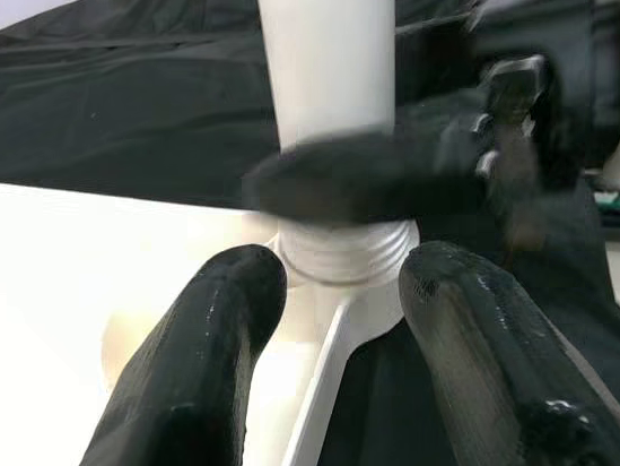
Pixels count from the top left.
Need the camera-distance difference: pixel (485, 105) minus pixel (233, 258). Answer in cm. Reply in plain English.
Roughly 3.4 centimeters farther from the camera.
Along the viewing direction, how far away is pixel (481, 128)? Answer in cm. Reply in plain English.
It's about 11.9 centimeters away.
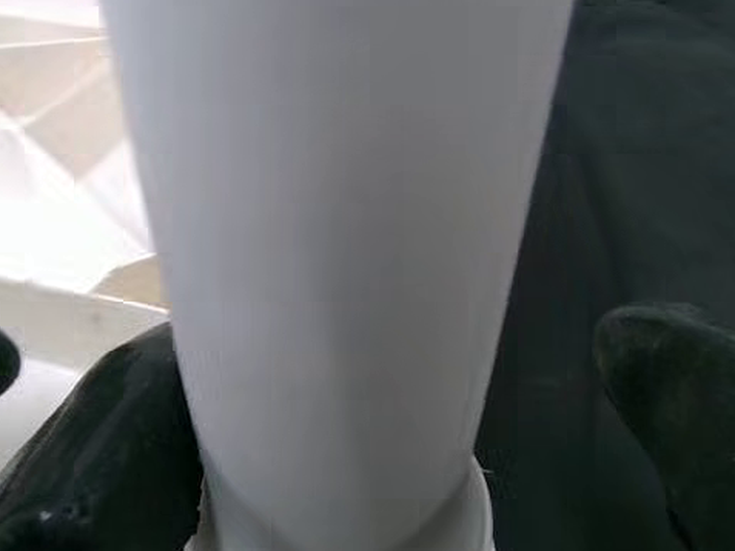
Along the viewing direction, how far away is pixel (479, 350)? Answer in cm. Reply in plain English.
It's about 6.3 centimeters away.
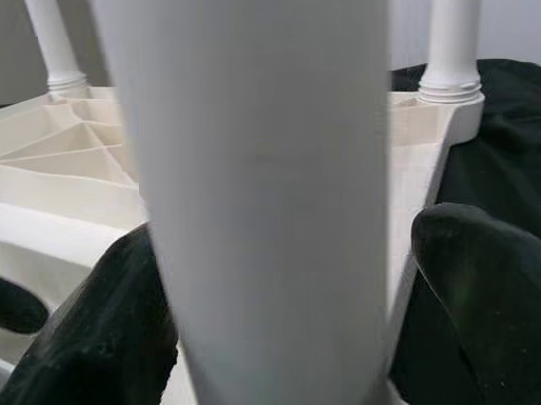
Along the viewing direction, how far away is pixel (242, 366)? Answer in cm. Reply in plain English.
It's about 6.4 centimeters away.
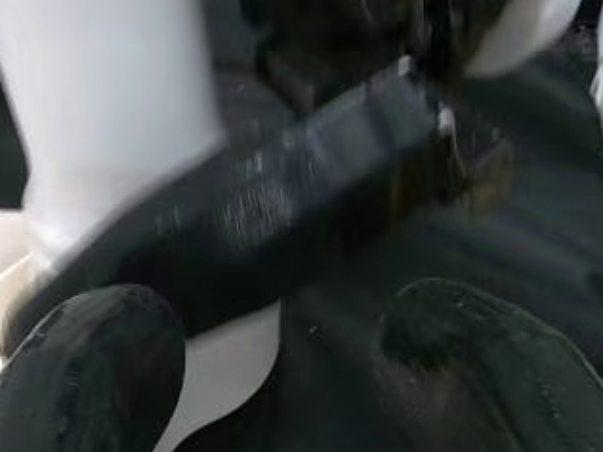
Along the viewing direction, how far away is pixel (392, 121)? Answer in cm. Reply in plain English.
It's about 11.4 centimeters away.
